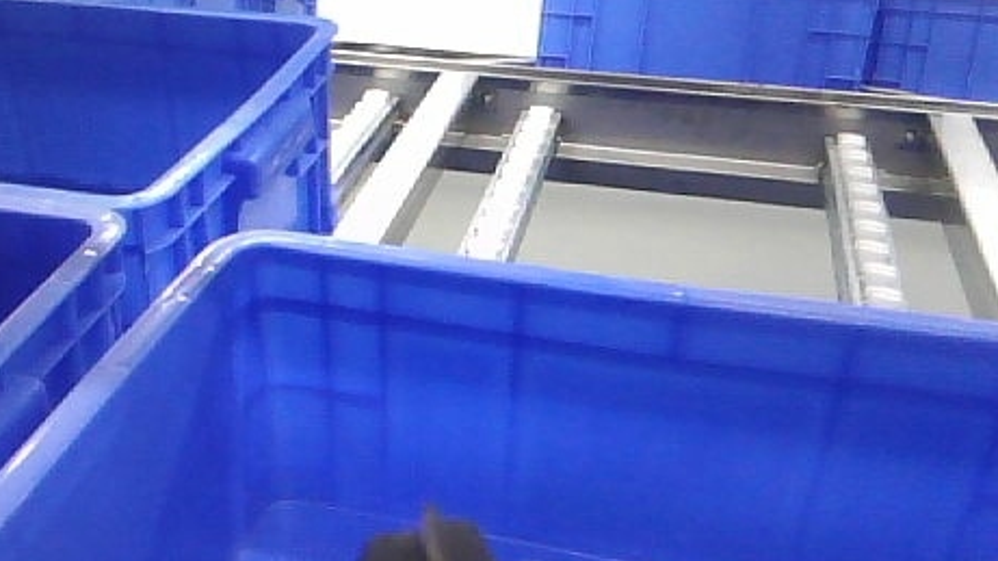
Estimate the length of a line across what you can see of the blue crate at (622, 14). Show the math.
True span ≈ 42.1 cm
Edges: (543, 10), (872, 29)
Span in pixels = √((872 - 543)² + (29 - 10)²) = 330 px
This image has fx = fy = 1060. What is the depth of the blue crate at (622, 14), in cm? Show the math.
Distance from the camera = focal length × true span / span in pixels = 1060 × 42.1 / 330 = 135.2 cm
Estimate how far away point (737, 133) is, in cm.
109.0
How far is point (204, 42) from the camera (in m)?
0.811
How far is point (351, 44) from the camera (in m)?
1.252
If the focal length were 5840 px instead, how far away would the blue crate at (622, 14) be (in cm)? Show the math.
Distance from the camera = focal length × true span / span in pixels = 5840 × 42.1 / 330 = 745.0 cm
